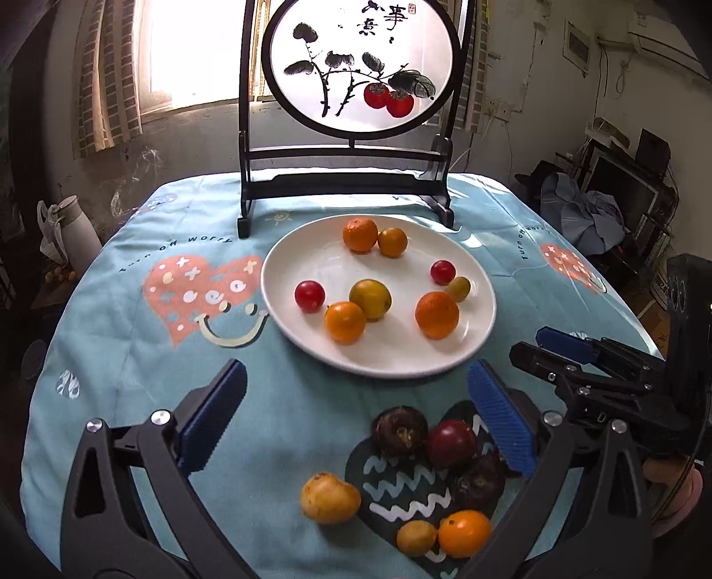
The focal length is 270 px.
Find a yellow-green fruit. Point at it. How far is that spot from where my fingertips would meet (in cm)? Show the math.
Where the fingertips would meet: at (355, 353), depth ≈ 13.1 cm
Yellow-green fruit: at (370, 299), depth ≈ 25.2 cm
Ahead = object depth - fingertip depth = 25.2 - 13.1 = 12.1 cm
Right of the fingertips ≈ 1.4 cm
Down from the fingertips ≈ -2.0 cm
Straight-line distance = √(ahead² + right² + down²) = √(12.1² + 1.4² + (-2.0)²) = 12.3 cm
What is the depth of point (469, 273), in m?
0.323
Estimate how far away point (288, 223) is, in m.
0.398
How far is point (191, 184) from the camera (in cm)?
50.1
